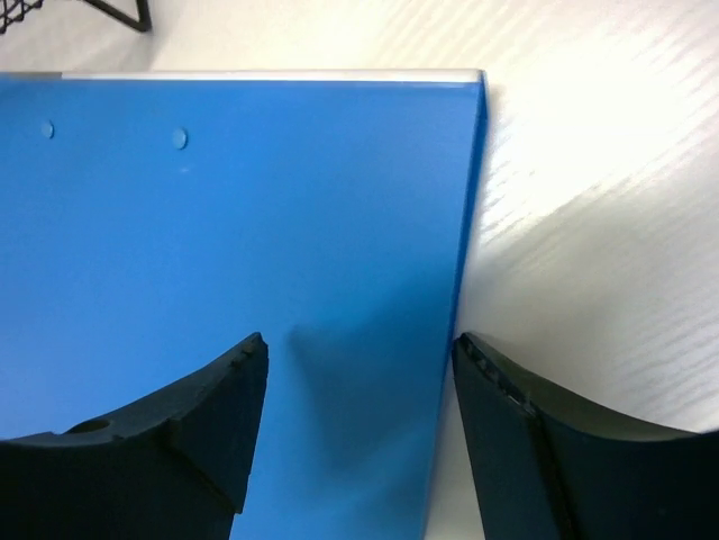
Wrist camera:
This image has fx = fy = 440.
Suppose you drive the end effector forward by 140 millimetres. Would you still come up short of the blue folder? Answer: no
Operator question: is the blue folder to the gripper's left in this view? Answer: yes
